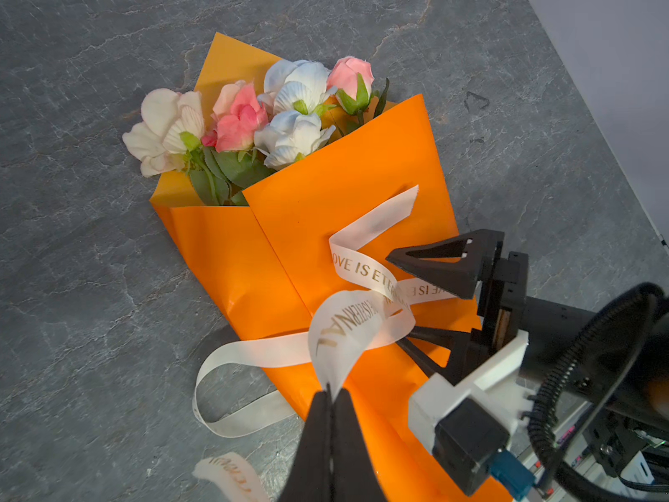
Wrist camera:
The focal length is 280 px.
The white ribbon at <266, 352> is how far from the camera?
Its depth is about 261 mm.
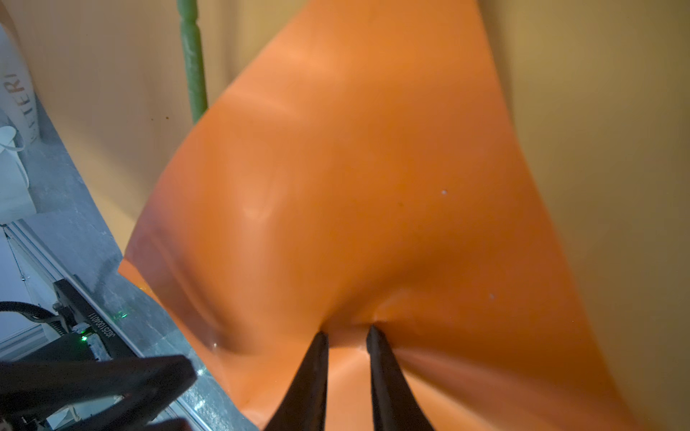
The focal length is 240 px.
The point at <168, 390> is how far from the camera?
Its depth is about 94 mm.
